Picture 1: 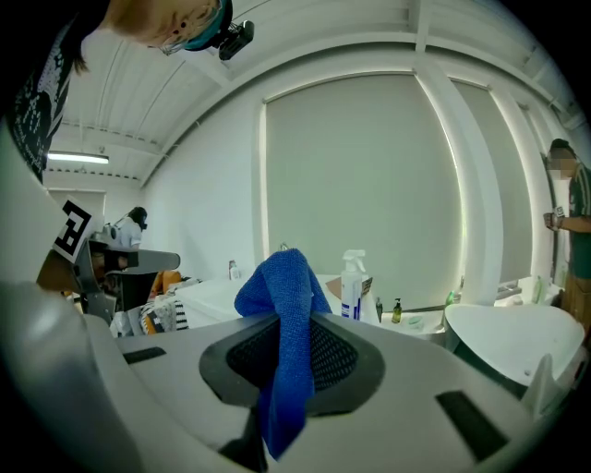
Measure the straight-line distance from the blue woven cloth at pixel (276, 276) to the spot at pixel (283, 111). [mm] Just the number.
1588
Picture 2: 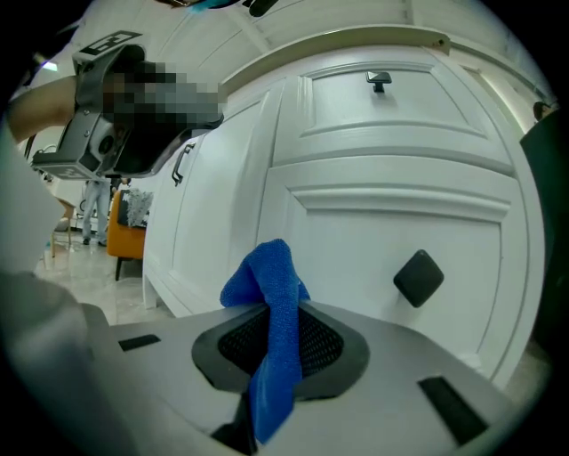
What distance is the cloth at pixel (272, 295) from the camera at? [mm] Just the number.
91
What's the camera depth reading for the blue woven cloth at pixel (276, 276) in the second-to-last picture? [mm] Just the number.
98
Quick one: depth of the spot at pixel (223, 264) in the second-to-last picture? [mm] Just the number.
1167
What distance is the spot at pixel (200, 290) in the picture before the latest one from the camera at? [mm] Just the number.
713
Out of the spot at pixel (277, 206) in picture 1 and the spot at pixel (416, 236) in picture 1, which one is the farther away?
spot at pixel (277, 206) in picture 1
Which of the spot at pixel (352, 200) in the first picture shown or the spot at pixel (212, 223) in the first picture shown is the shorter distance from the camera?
spot at pixel (352, 200) in the first picture shown
